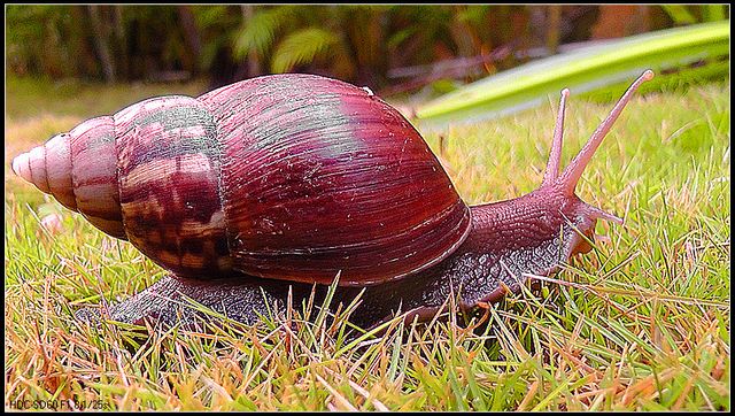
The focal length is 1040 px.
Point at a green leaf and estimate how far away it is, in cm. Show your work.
Location: (582, 72)
Edge pixels: (417, 114), (727, 36)
Size in the image = √((727 - 417)² + (114 - 36)²) = 320 px
Physical size ≈ 15.0 cm
Distance from the camera = focal length · physical size / size in the image = 1040 · 15.0 / 320 = 48.8 cm
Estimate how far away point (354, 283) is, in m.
0.34
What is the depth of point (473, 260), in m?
0.35
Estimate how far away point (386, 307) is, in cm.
34.8
